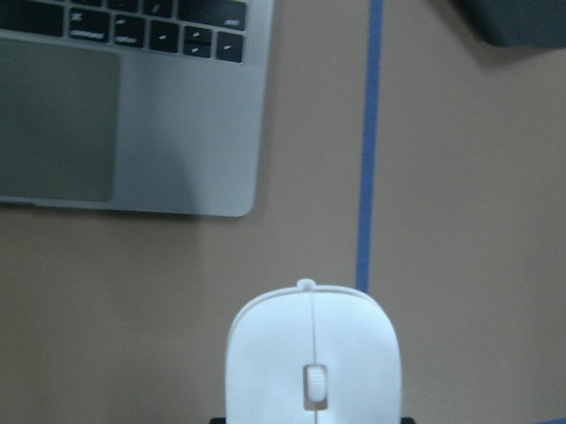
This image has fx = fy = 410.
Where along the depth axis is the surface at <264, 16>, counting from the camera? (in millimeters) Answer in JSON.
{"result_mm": 255}
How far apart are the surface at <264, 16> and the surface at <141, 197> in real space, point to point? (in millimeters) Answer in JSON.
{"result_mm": 136}
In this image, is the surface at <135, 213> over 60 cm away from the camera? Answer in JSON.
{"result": false}
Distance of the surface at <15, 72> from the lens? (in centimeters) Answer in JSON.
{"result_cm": 22.6}
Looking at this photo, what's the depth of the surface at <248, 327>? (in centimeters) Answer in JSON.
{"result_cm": 13.3}
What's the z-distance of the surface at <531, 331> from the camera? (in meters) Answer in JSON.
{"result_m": 0.343}
